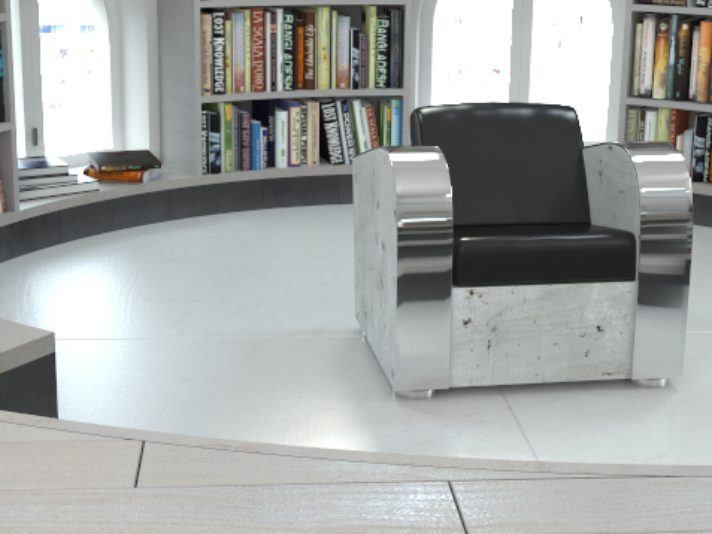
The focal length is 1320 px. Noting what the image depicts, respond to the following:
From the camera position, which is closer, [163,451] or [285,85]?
[163,451]

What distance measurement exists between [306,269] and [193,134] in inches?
39.9

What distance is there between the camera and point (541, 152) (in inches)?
157

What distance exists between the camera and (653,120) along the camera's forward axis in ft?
18.3

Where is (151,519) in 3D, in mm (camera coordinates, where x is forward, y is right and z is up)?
(1374, -211, -260)

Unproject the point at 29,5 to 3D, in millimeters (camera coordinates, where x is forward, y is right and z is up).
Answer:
(9347, -2330, 1867)

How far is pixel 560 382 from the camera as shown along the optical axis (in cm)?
374

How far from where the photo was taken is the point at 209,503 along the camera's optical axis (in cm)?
141

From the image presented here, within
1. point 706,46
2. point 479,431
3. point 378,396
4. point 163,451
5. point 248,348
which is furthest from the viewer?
point 706,46

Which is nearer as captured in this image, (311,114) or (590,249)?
(590,249)

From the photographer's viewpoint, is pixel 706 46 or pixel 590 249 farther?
pixel 706 46

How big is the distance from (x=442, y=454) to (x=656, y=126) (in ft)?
9.16

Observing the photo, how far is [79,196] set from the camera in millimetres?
5151

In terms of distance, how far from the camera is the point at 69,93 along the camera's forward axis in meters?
25.6

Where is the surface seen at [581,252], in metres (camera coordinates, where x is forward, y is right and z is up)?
(3.57, 0.61, 0.04)

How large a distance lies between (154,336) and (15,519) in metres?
2.72

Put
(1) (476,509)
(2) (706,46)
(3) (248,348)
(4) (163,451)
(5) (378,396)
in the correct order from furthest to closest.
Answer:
(2) (706,46), (3) (248,348), (5) (378,396), (4) (163,451), (1) (476,509)

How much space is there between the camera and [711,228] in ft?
18.0

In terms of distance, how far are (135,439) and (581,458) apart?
1871 millimetres

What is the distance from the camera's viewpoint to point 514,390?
3680 mm

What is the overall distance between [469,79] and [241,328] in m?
26.9

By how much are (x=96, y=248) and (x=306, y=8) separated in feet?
4.97

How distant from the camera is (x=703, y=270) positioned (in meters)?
4.88
